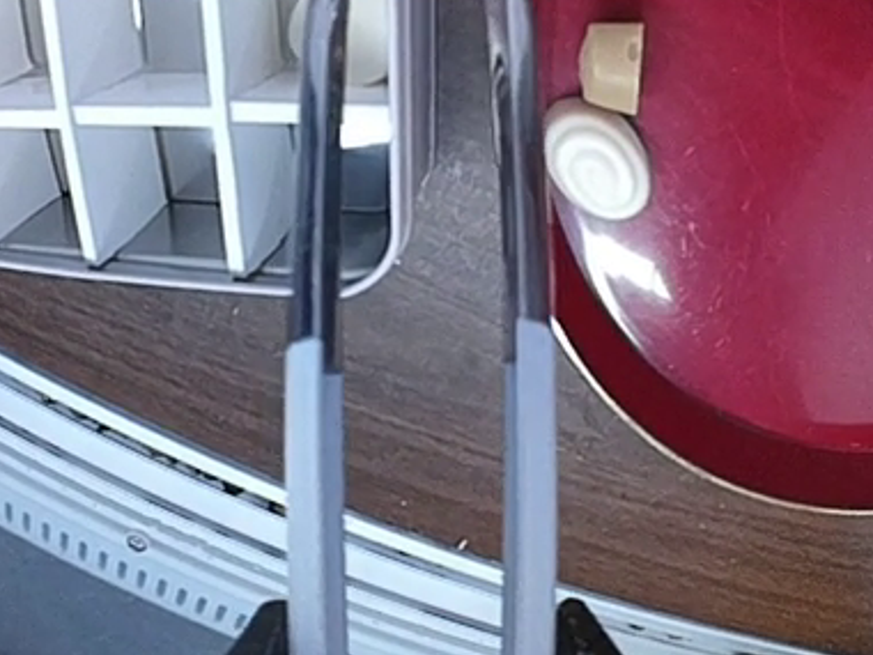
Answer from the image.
The red plate @ (862,304) would linger in the frame longest under a pan in which direction, left or right?
right
Suppose a fan blew on the red plate @ (862,304) from the side that faces the centre of the picture. Which way would it get pushed, right or left?
right
